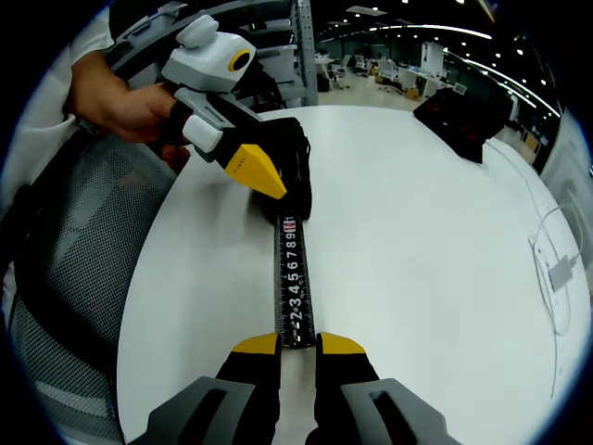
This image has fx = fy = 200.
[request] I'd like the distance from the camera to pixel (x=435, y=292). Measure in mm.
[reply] 137 millimetres.
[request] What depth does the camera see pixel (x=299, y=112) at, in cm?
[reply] 39.2 centimetres.
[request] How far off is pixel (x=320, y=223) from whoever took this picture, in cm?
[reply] 18.7 centimetres.
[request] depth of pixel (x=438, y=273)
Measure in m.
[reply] 0.146 metres.
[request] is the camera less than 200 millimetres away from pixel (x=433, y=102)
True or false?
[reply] False.
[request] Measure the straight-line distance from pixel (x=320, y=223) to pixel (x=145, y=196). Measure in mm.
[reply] 271 millimetres.
